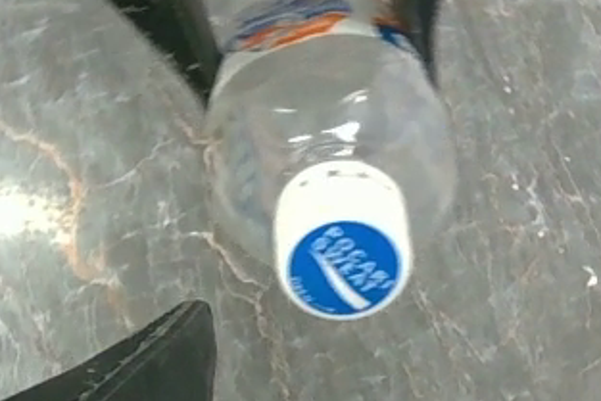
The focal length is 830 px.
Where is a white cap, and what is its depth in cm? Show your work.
Location: (344, 254)
Opposite edges: (342, 162), (342, 319)
Apparent size = 319 - 162 = 157 px
Real size ≈ 3.6 cm
Distance from the camera = focal length × real size / apparent size = 830 × 3.6 / 157 = 19.0 cm
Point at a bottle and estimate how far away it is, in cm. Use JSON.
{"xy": [327, 119], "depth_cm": 20.4}
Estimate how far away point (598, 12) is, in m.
0.541
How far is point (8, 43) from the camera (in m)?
0.391
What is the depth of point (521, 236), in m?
0.477
